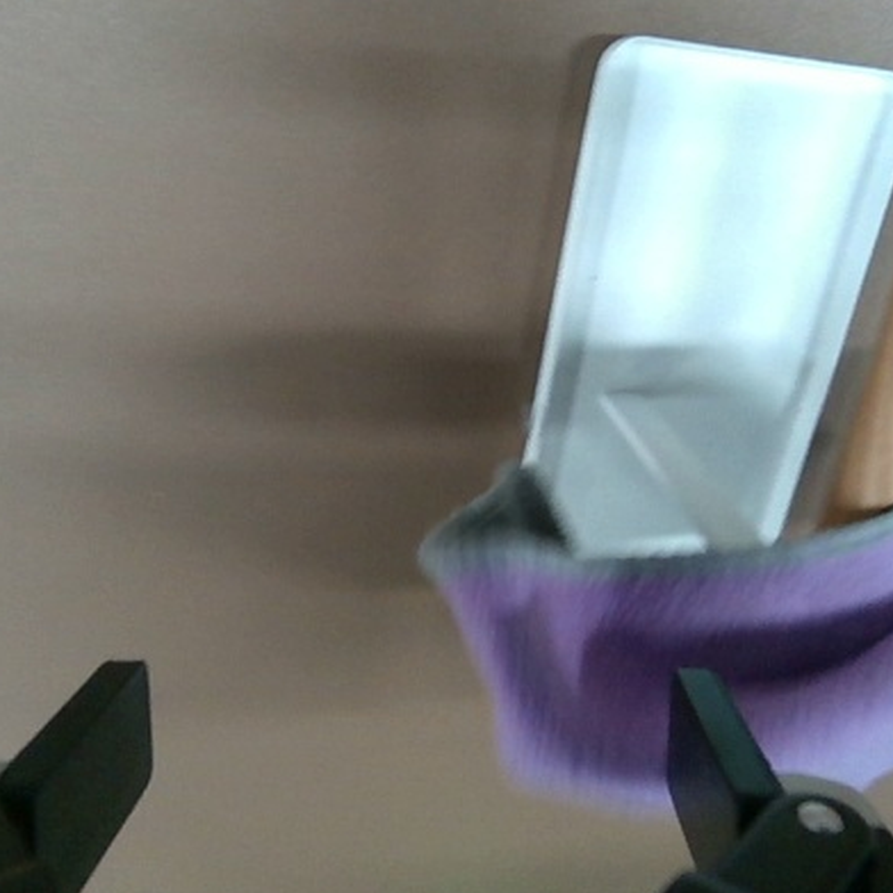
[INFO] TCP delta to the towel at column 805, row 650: 81 mm to the right, 4 mm up and 23 mm forward
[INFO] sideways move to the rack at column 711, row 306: 93 mm to the right
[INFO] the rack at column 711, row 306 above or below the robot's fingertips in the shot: above
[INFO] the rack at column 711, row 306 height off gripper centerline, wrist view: 77 mm up
